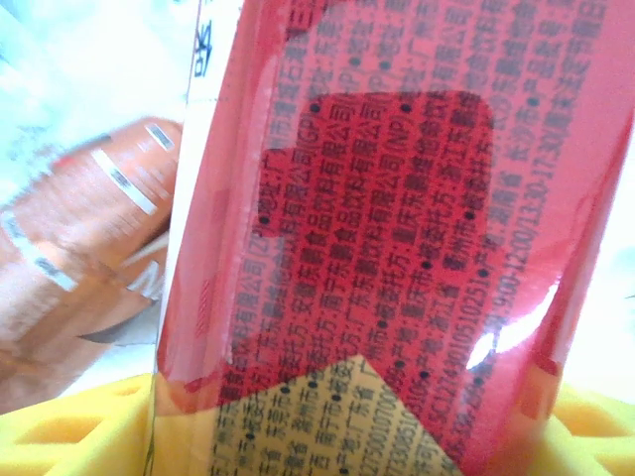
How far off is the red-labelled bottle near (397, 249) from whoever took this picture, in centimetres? It's roughly 5.3 centimetres from the lens.
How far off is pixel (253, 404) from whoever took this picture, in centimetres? It's roughly 5.7 centimetres from the lens.
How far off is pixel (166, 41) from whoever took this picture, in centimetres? It's roughly 16.6 centimetres from the lens.
